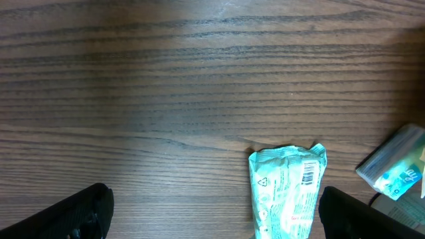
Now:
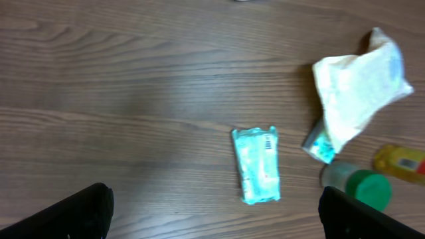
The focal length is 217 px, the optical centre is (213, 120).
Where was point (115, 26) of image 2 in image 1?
out of view
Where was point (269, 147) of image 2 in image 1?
[309, 181]
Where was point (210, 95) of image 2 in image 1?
[212, 89]
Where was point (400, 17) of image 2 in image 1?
out of view
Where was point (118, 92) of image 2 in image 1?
[16, 85]
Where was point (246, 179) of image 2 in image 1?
[263, 229]
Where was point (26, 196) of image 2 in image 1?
out of view
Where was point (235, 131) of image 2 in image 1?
[254, 154]
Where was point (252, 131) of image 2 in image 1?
[283, 153]
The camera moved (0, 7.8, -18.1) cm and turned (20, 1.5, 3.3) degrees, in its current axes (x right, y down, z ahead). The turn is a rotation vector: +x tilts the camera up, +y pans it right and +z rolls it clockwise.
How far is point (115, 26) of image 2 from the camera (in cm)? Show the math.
In image 1: out of view, so can't triangulate
Depth by eye ≈ 31.8 cm
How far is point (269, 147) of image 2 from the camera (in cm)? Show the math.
In image 1: (309, 181)
Lens distortion: small
Without the rotation = (309, 181) rotated by (-20, -1.5, -3.3) degrees = (325, 267)
Shift in y = 267 - 147 = 120 px
Pixels from centre = 267 - 120 = 147 px
Depth = (focal length · move down - pixels from centre · move ahead) / shift = (217 · 7.8 - 147 · (-18.1)) / 120 = (1692.6 - (-2660.7)) / 120 = 4353.3 / 120 = 36.3 cm
